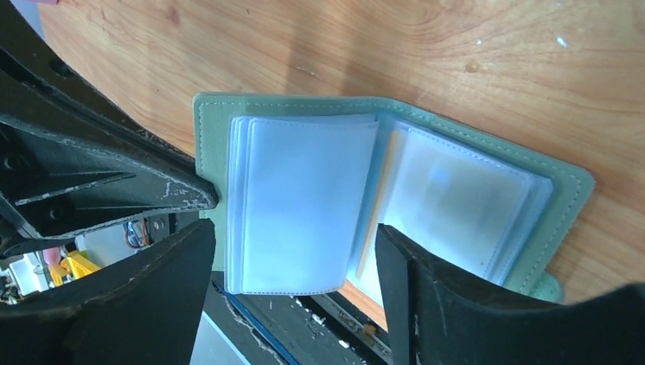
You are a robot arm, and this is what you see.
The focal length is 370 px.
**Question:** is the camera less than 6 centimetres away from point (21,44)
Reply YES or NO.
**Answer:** NO

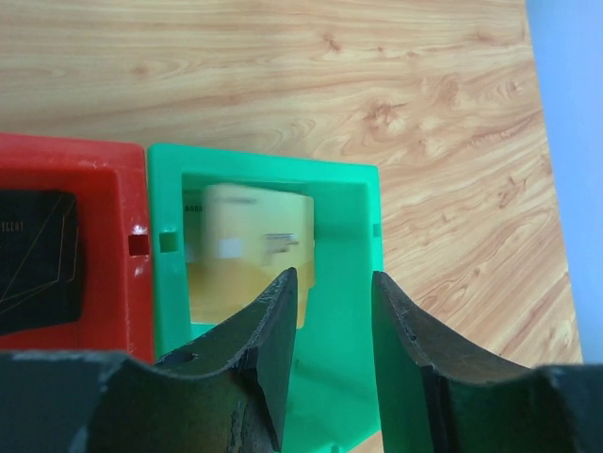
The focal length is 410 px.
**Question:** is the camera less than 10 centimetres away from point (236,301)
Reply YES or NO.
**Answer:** NO

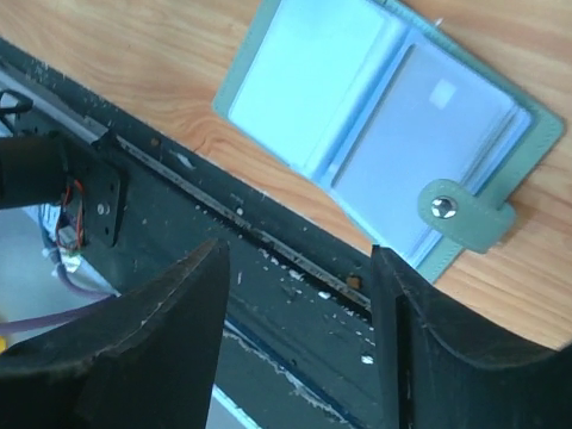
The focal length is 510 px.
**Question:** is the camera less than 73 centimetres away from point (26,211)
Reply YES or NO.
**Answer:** YES

